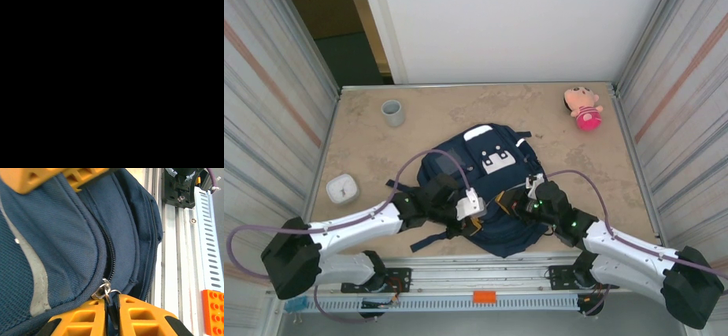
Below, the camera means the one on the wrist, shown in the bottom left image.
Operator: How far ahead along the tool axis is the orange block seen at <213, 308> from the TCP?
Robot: approximately 8.1 cm
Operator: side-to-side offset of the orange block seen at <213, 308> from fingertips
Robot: 15.2 cm right
